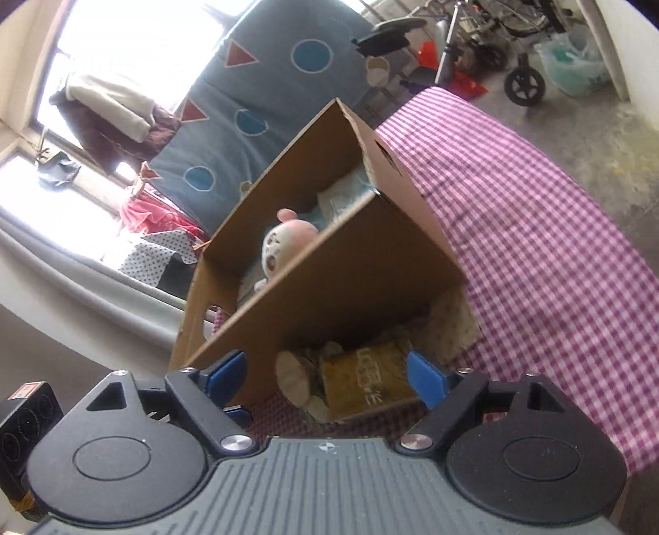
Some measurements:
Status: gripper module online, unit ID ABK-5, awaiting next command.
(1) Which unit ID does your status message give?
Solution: The status message gives the unit ID as ABK-5.
(2) Farther one, the spot at pixel 501,275 or the spot at pixel 539,113? Format: JSON
Solution: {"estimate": "spot at pixel 539,113"}
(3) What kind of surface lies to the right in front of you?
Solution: It is a surface covered with a pink and white checkered cloth.
(4) the depth at the point at 366,383? Use inches. Format: JSON
Solution: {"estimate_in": 8.4}
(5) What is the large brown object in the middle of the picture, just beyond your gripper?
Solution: An open cardboard box
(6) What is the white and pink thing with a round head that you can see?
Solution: It looks like a small plush toy or doll.
